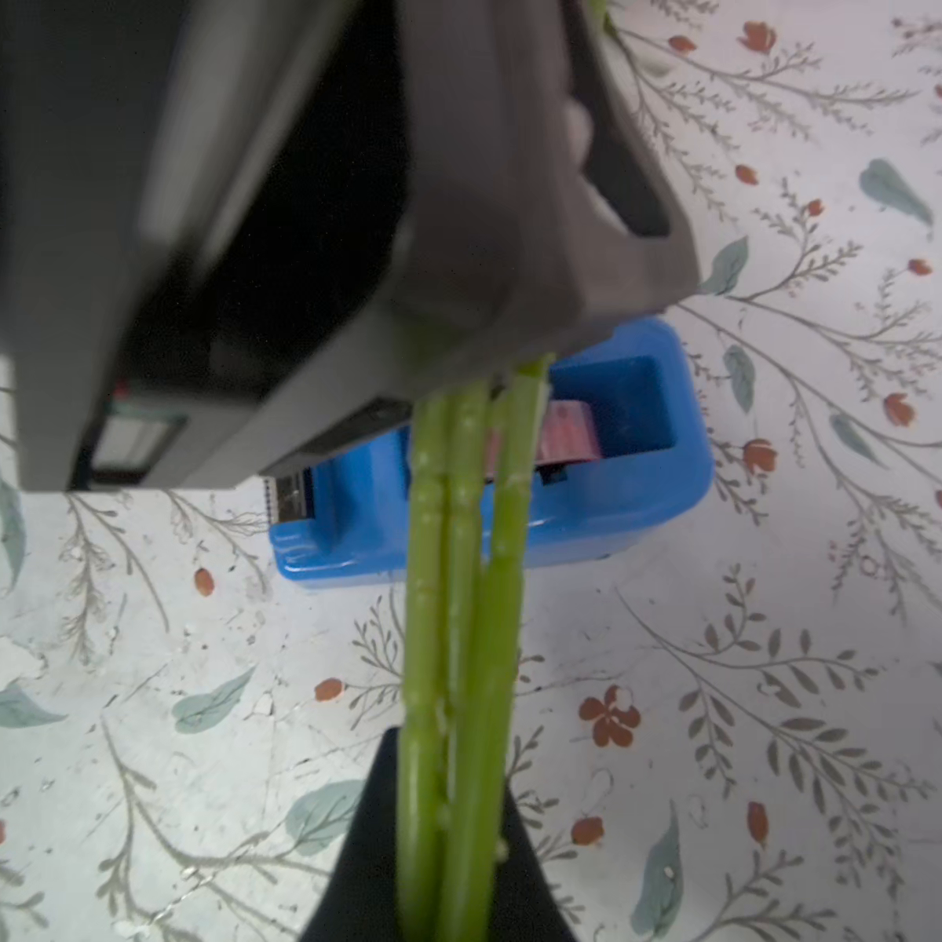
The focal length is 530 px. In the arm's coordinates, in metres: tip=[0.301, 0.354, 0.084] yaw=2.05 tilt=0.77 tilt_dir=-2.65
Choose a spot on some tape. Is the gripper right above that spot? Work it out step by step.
Tape: pixel (569, 429)
Spot straight below the gripper: (439, 762)
Error right in the picture: about 0.031 m
Error up in the picture: about 0.066 m
Picture right, in the arm's axes = (cos(yaw), sin(yaw)) = (cos(2.05), sin(2.05)) = (-0.461, 0.887)
Picture up, in the arm's axes = (-sin(yaw), cos(yaw)) = (-0.887, -0.461)
Move = error right * picture right + error up * picture up = 0.031 * (-0.461, 0.887) + 0.066 * (-0.887, -0.461) = (-0.073, -0.003) m
New position = tip + move = (0.301, 0.354) + (-0.073, -0.003) = (0.228, 0.351) m
Length of the move = sqrt((-0.073)^2 + (-0.003)^2) = 0.073 m
Lined up (within 0.02 m)? 0.073 >= 0.02, so no
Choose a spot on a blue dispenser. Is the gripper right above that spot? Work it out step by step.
Blue dispenser: pixel (626, 489)
Spot straight below the gripper: (439, 762)
Error right in the picture: about 0.044 m
Error up in the picture: about 0.052 m
Picture right, in the arm's axes = (cos(yaw), sin(yaw)) = (cos(2.05), sin(2.05)) = (-0.461, 0.887)
Picture up, in the arm's axes = (-sin(yaw), cos(yaw)) = (-0.887, -0.461)
Move = error right * picture right + error up * picture up = 0.044 * (-0.461, 0.887) + 0.052 * (-0.887, -0.461) = (-0.066, 0.015) m
New position = tip + move = (0.301, 0.354) + (-0.066, 0.015) = (0.235, 0.369) m
Length of the move = sqrt((-0.066)^2 + 0.015^2) = 0.068 m
Lined up (within 0.02 m)? 0.068 >= 0.02, so no
